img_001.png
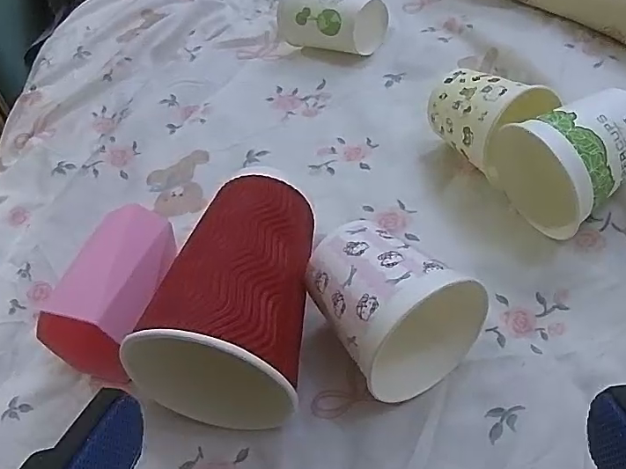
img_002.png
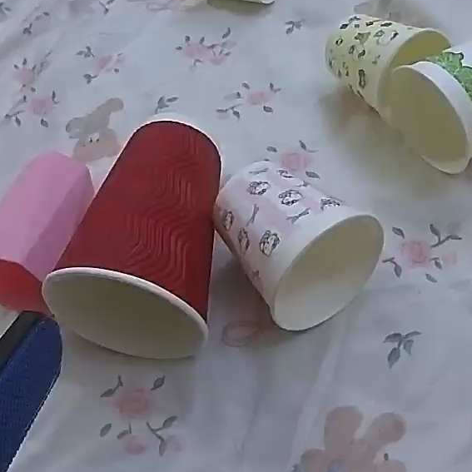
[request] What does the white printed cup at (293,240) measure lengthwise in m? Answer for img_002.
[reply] 0.089 m
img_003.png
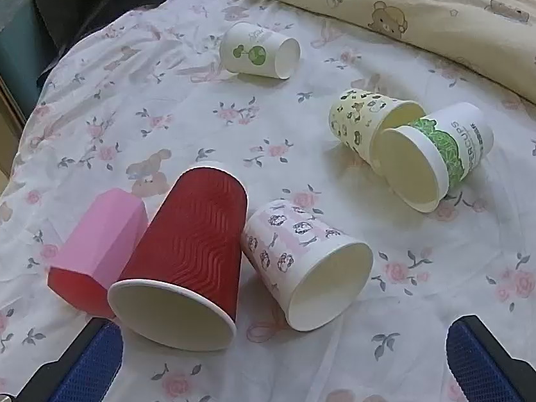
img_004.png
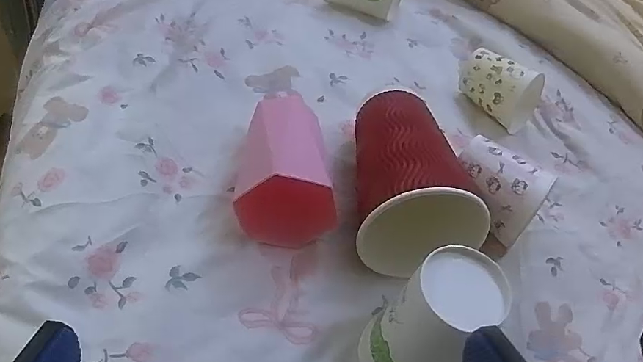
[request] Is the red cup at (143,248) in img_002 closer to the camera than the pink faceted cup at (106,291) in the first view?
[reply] yes
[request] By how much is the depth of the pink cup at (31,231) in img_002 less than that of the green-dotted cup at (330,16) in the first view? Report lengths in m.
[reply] 0.160 m
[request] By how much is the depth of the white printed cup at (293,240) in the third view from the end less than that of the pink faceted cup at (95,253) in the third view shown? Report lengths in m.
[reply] 0.038 m
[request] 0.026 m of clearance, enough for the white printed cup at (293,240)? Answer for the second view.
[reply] no
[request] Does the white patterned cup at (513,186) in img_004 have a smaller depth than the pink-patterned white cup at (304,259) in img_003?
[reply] no
